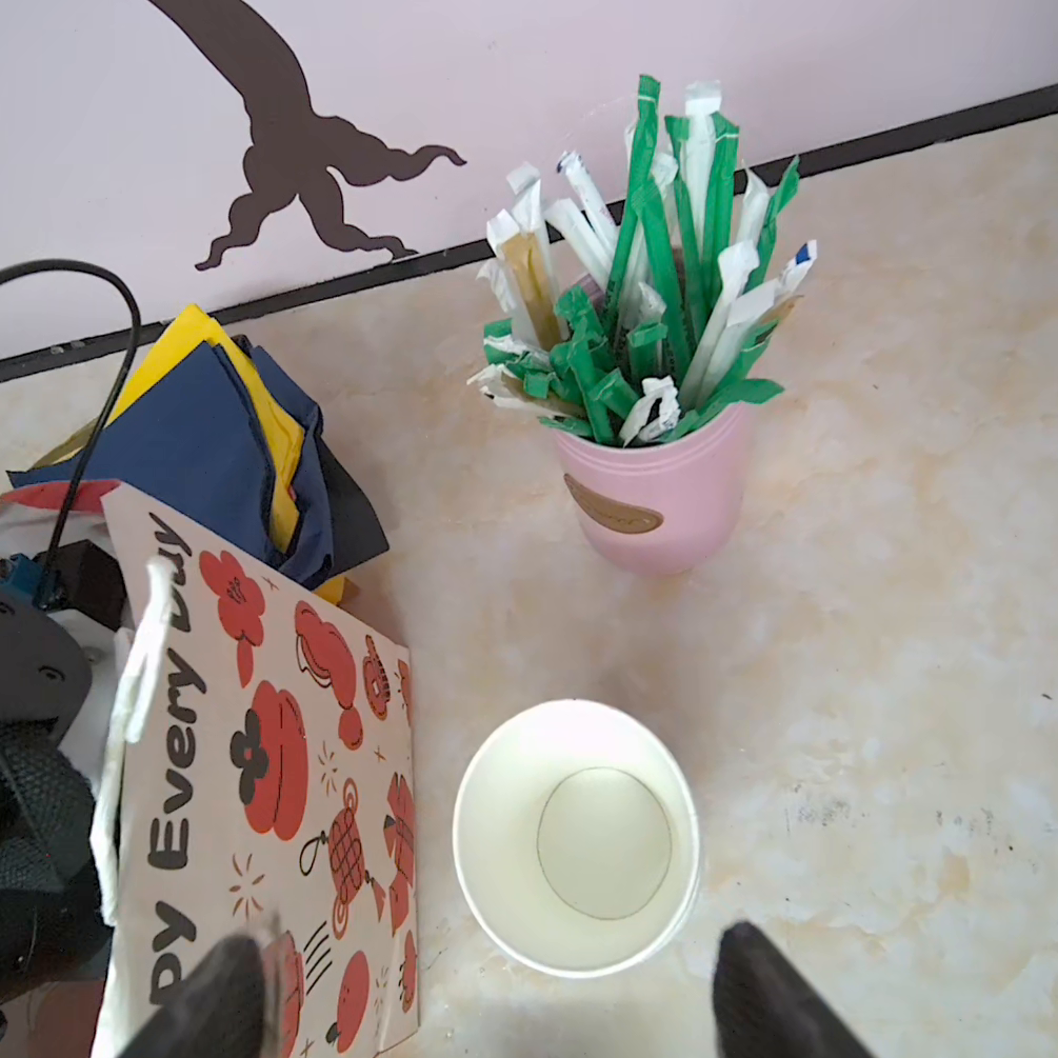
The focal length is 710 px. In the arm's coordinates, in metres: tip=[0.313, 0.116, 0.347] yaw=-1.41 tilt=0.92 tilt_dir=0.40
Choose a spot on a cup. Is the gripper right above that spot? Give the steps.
Cup: pixel (573, 823)
Spot straight below the gripper: (640, 912)
Error right in the picture ≈ -0.028 m
Error up in the picture ≈ 0.036 m
Picture right, in the arm's axes = (cos(yaw), sin(yaw)) = (cos(-1.41), sin(-1.41)) = (0.160, -0.987)
Picture up, in the arm's axes = (-sin(yaw), cos(yaw)) = (0.987, 0.160)
Move = error right × picture right + error up × picture up = -0.028 × (0.160, -0.987) + 0.036 × (0.987, 0.160) = (0.031, 0.033) m
Target = tip + move = (0.313, 0.116) + (0.031, 0.033) = (0.344, 0.149) m
Length of the move = √(0.031² + 0.033²) = 0.045 m
Lined up (within 0.02 m)? 0.045 ≥ 0.02, so no
